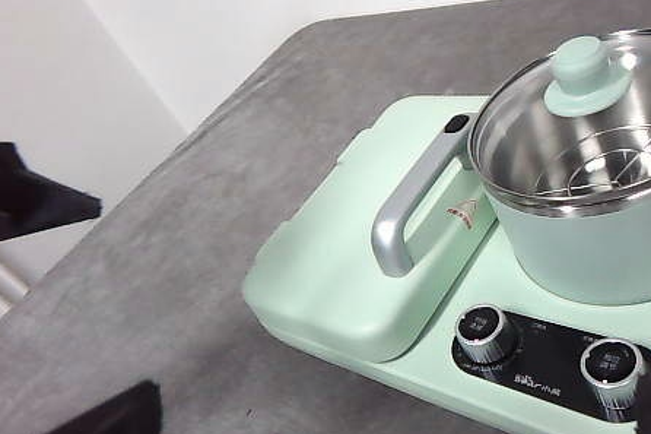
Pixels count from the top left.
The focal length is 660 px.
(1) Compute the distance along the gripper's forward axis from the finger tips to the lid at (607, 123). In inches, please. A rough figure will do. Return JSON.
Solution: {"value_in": 12}
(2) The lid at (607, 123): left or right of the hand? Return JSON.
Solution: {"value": "right"}
